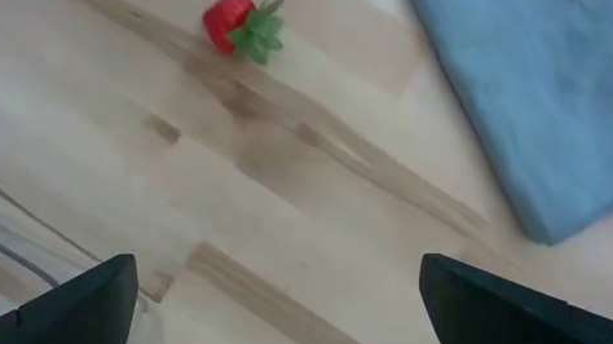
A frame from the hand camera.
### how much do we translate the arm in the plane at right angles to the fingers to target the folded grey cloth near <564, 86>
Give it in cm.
Right: 17.6 cm, up: 3.2 cm.

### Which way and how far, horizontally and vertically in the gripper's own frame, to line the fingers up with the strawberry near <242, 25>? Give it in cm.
Left: 1.6 cm, up: 6.4 cm.

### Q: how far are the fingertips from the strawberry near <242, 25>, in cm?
16.3 cm.

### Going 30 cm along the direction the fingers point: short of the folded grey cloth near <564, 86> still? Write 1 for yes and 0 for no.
0

